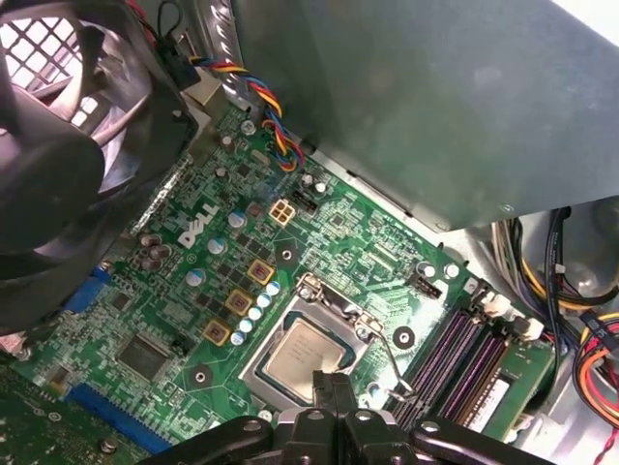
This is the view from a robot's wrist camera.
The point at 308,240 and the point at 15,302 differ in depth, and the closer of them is the point at 15,302.
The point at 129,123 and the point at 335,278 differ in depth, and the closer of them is the point at 129,123.
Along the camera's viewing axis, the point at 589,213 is 22.5 centimeters out.
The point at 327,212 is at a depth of 20.3 centimeters.
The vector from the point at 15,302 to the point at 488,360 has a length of 20.5 centimeters.
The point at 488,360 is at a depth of 19.5 centimeters.
